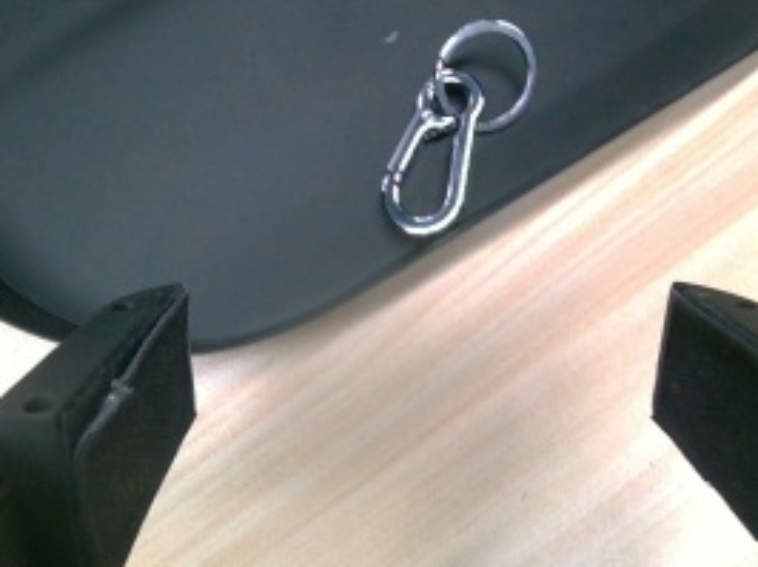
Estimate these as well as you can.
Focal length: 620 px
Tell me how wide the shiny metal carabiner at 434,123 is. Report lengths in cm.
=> 2.1
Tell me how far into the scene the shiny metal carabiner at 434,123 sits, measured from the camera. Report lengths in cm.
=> 17.7
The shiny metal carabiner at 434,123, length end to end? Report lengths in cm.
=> 4.9
